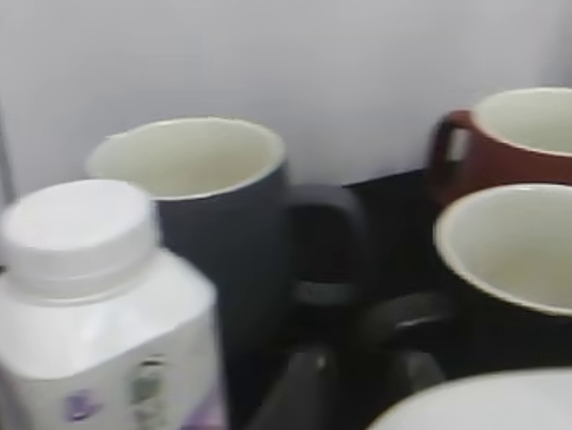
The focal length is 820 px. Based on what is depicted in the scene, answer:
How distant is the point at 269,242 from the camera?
32.9 cm

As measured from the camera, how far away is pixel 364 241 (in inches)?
13.29

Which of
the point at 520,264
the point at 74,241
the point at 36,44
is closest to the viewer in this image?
the point at 74,241

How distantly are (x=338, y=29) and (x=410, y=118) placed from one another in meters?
0.077

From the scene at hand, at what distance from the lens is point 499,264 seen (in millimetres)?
296

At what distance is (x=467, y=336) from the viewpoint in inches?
10.02

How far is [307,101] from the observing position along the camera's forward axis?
0.459 m

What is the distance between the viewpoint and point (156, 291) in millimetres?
226

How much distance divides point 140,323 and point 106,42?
221 millimetres

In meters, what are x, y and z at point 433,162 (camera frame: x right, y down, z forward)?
(0.077, -0.028, 0.427)

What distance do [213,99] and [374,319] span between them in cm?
21.6

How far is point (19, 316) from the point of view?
220 mm

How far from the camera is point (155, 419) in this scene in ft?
0.747

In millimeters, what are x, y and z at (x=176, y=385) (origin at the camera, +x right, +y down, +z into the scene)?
(-29, 46, 228)

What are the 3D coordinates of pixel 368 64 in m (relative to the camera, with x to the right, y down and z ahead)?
(0.047, -0.085, 0.463)

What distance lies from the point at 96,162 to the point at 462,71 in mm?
244

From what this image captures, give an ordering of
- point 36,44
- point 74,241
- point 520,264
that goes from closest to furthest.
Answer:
1. point 74,241
2. point 520,264
3. point 36,44

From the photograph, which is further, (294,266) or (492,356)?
(294,266)

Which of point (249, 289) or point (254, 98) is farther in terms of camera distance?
point (254, 98)

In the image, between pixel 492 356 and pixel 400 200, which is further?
pixel 400 200

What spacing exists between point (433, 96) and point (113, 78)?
0.623 ft

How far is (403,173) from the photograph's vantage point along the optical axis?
0.489 meters

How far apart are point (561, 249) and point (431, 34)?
8.32 inches
